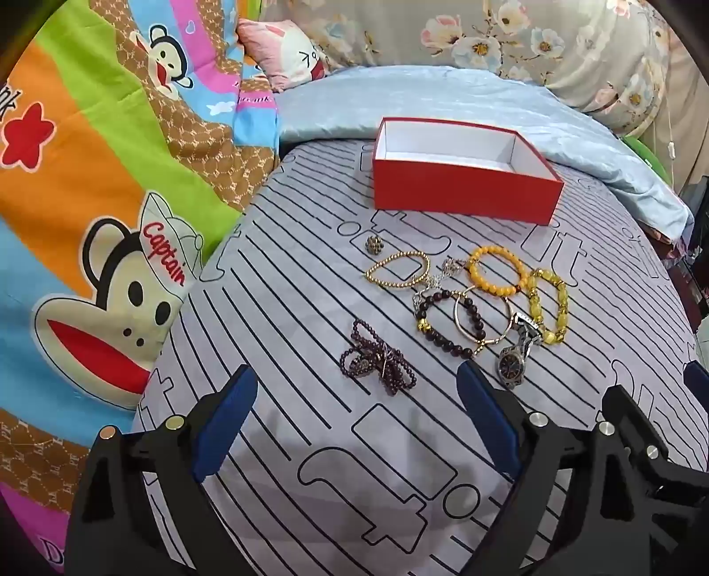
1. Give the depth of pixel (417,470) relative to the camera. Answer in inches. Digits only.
5.7
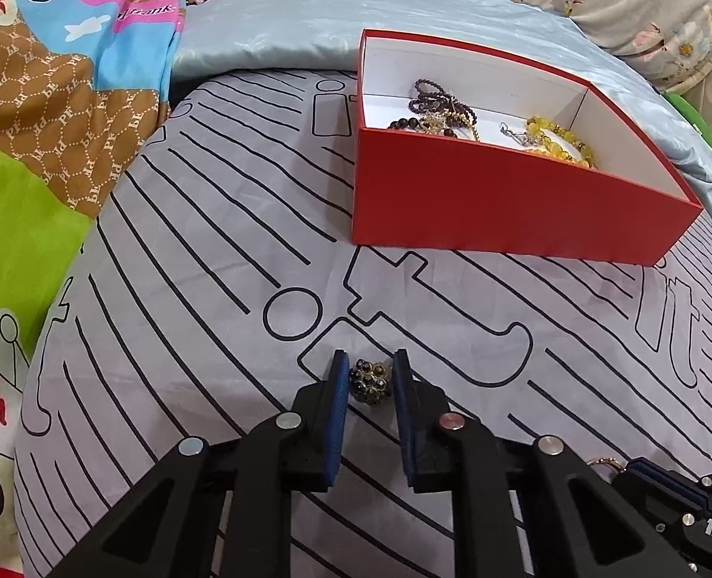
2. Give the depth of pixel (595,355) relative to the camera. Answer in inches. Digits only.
5.2
